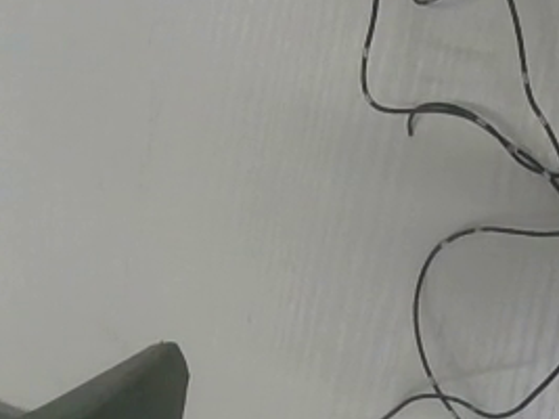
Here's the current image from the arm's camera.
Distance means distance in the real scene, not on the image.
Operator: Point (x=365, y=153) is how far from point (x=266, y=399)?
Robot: 97 millimetres
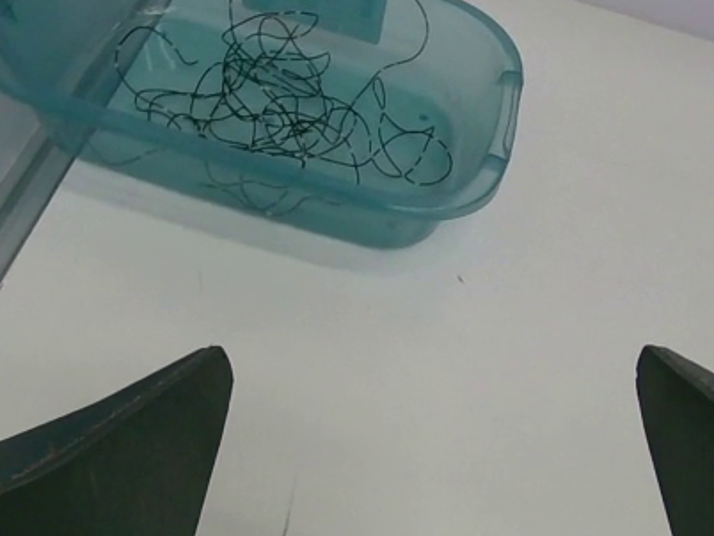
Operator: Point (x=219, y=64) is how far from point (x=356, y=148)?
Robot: 141 millimetres
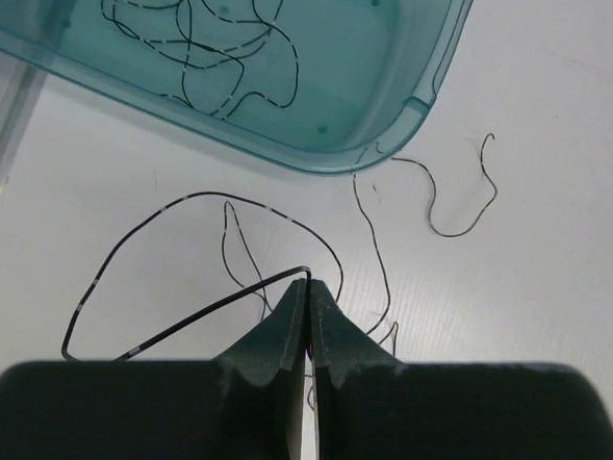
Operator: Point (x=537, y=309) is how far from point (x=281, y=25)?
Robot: 335 millimetres
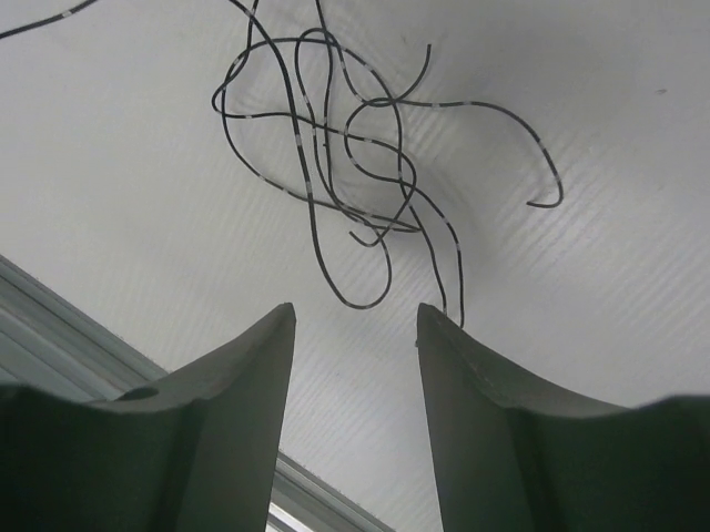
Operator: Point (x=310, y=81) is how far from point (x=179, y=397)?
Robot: 161 millimetres
